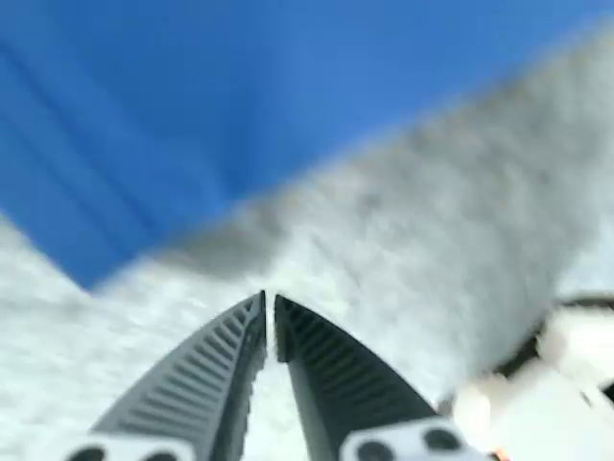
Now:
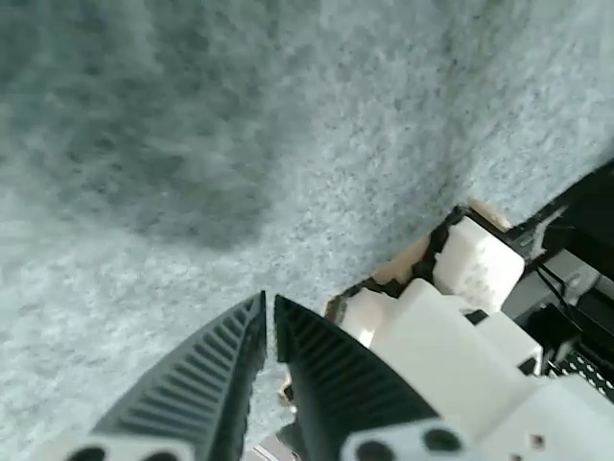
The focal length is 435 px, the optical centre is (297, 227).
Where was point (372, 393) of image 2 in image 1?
on the gripper
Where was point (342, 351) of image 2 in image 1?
on the gripper
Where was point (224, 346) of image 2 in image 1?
on the gripper
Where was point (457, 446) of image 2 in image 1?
on the gripper
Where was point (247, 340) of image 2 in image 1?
on the gripper
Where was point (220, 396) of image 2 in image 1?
on the gripper
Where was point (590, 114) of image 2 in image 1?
out of view
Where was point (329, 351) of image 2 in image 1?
on the gripper
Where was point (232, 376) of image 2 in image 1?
on the gripper
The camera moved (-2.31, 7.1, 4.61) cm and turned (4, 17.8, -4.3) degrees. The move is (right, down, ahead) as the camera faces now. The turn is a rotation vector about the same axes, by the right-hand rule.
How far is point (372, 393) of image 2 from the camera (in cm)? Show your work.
In image 1: it moves with the camera, so can't triangulate
Depth ~ 9.2 cm
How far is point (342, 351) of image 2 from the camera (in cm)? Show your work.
In image 1: it moves with the camera, so can't triangulate
Depth ~ 10.6 cm
